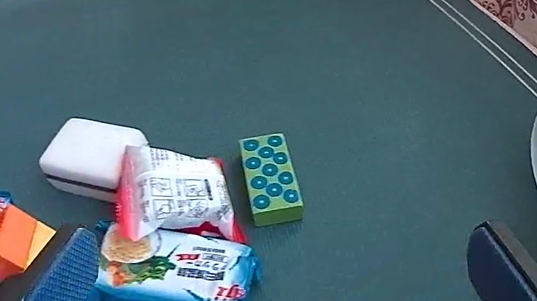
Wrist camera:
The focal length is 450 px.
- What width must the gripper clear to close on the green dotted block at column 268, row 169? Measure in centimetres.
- 2.8 centimetres
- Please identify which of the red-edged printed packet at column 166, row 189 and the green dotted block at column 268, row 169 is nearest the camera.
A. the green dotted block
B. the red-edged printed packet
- B
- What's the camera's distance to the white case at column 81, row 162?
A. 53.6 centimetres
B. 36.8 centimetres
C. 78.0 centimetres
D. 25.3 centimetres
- D
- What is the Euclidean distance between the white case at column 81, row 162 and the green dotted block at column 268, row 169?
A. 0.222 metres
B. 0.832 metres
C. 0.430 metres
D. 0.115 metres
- D
